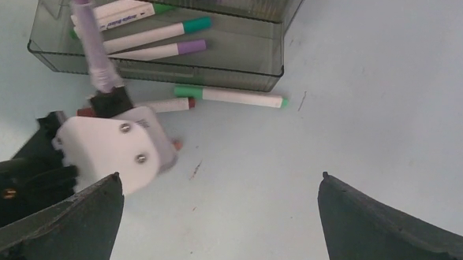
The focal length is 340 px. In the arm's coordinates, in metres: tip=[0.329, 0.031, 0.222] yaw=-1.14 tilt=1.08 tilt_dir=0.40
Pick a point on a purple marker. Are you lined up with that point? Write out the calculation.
Purple marker: pixel (196, 46)
Spot straight below the gripper: (208, 196)
Offset right in the picture ≈ -0.015 m
Offset up in the picture ≈ 0.158 m
Picture right, in the arm's axes = (cos(yaw), sin(yaw)) = (cos(-1.14), sin(-1.14)) = (0.418, -0.909)
Picture up, in the arm's axes = (-sin(yaw), cos(yaw)) = (0.909, 0.418)
Move = offset right * picture right + offset up * picture up = -0.015 * (0.418, -0.909) + 0.158 * (0.909, 0.418) = (0.137, 0.080) m
Goal = tip + move = (0.329, 0.031) + (0.137, 0.080) = (0.466, 0.111) m
Length of the move = sqrt(0.137^2 + 0.080^2) = 0.159 m
Lined up (within 0.02 m)? 0.159 >= 0.02, so no
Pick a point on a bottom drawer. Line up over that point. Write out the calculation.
Bottom drawer: pixel (254, 51)
Spot straight below the gripper: (208, 196)
Offset right in the picture ≈ 0.050 m
Offset up in the picture ≈ 0.161 m
Picture right, in the arm's axes = (cos(yaw), sin(yaw)) = (cos(-1.14), sin(-1.14)) = (0.418, -0.909)
Picture up, in the arm's axes = (-sin(yaw), cos(yaw)) = (0.909, 0.418)
Move = offset right * picture right + offset up * picture up = 0.050 * (0.418, -0.909) + 0.161 * (0.909, 0.418) = (0.167, 0.022) m
Goal = tip + move = (0.329, 0.031) + (0.167, 0.022) = (0.496, 0.053) m
Length of the move = sqrt(0.167^2 + 0.022^2) = 0.168 m
Already lined up (within 0.02 m)? 0.168 >= 0.02, so no
